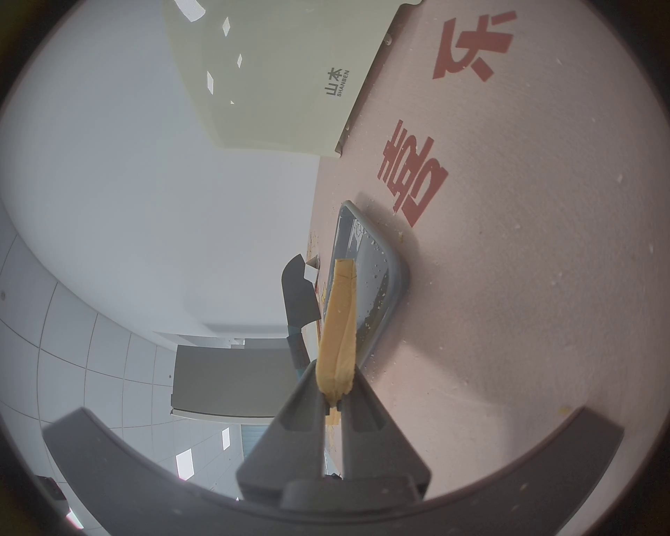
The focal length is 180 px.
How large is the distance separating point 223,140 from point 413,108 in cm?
19.9

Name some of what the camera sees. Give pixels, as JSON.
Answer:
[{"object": "slice", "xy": [339, 314]}]

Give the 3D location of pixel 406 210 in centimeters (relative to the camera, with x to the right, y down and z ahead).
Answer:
(3.4, -2.7, 8.2)

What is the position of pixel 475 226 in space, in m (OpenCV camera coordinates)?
(0.042, -0.012, 0.046)

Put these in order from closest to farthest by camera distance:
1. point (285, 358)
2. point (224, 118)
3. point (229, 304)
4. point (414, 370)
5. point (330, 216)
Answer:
point (414, 370)
point (224, 118)
point (330, 216)
point (229, 304)
point (285, 358)

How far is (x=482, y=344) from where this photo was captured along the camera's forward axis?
4.2 cm

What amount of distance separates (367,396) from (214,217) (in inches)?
23.76

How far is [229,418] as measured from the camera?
2.715ft

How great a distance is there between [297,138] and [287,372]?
50.95 inches

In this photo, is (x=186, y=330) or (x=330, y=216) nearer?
(x=330, y=216)

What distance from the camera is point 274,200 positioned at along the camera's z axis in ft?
1.538

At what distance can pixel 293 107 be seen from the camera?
124 mm

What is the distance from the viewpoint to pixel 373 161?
0.112m

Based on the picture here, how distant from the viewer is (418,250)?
7.4 centimetres

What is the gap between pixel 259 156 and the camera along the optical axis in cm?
35.7

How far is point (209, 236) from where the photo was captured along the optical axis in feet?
1.768

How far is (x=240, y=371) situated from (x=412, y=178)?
4.526 ft

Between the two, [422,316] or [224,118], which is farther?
[224,118]
